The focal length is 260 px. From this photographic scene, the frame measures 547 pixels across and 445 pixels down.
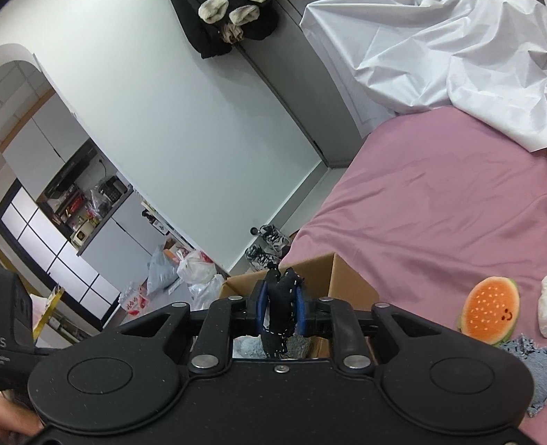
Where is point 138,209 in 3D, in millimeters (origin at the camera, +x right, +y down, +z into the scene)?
(-1218, -117, 2113)

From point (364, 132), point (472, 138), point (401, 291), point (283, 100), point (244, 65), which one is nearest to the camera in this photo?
point (401, 291)

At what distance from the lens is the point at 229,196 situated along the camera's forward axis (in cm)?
133.9

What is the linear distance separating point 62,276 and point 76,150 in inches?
54.04

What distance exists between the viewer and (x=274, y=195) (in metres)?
1.47

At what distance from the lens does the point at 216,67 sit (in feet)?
3.94

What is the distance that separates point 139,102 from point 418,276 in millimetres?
1311

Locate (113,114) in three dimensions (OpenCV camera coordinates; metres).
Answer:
(-0.772, -0.520, 0.993)

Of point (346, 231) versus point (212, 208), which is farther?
point (212, 208)

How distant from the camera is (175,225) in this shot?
1.24 meters

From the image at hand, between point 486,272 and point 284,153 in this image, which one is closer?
point 486,272

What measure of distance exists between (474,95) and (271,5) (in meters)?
0.99

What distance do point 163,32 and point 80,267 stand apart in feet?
8.00

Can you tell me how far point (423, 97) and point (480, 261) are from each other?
0.38 meters

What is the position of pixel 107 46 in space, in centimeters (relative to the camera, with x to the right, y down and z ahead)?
(-85.5, -89.3, 87.7)

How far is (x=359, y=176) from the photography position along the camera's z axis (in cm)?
43.3

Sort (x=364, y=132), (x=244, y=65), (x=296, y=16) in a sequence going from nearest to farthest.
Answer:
1. (x=364, y=132)
2. (x=296, y=16)
3. (x=244, y=65)

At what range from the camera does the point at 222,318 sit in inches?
3.19

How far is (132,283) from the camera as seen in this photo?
80.03 inches

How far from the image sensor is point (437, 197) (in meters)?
0.28

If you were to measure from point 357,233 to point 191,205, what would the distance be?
1050 millimetres

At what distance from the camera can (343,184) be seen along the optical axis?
1.461 feet

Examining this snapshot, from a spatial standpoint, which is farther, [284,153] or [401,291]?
[284,153]
